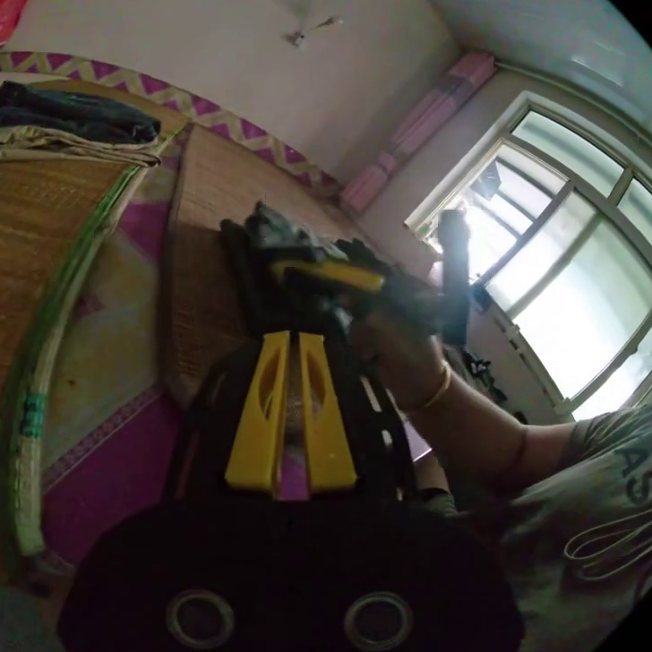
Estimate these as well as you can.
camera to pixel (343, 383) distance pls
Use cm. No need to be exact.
Roughly 9 cm.
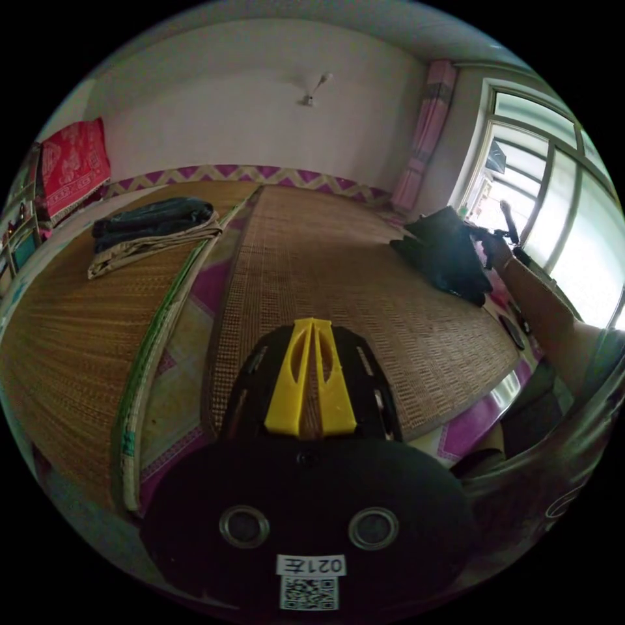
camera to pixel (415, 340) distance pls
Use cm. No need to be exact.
Roughly 36 cm.
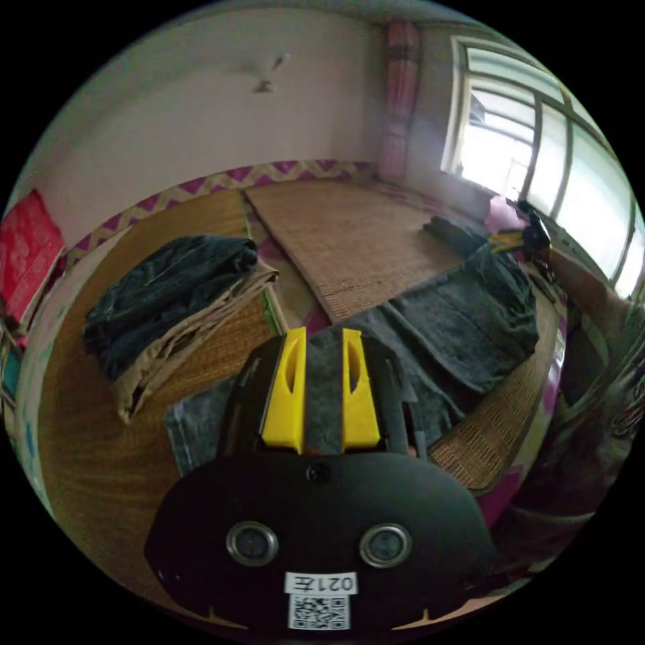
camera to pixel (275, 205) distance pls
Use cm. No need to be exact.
Roughly 82 cm.
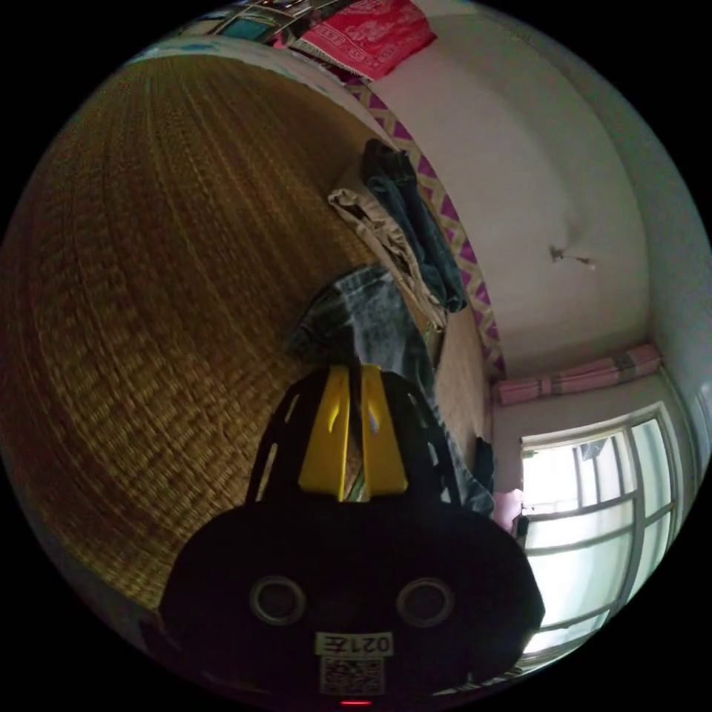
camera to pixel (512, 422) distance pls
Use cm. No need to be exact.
Roughly 165 cm.
